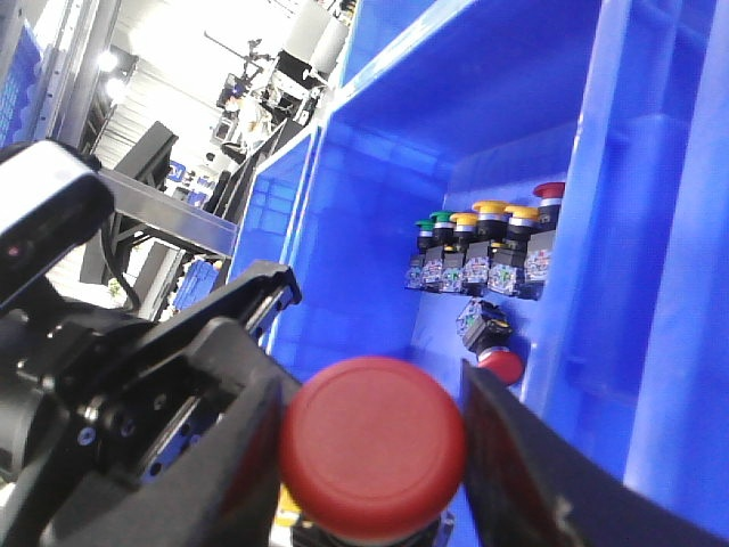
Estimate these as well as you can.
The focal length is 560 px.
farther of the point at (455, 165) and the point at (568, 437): point at (455, 165)
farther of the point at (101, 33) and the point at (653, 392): point at (101, 33)
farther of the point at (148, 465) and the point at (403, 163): point at (403, 163)
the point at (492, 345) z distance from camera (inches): 17.7
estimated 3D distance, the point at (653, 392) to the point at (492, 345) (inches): 11.7
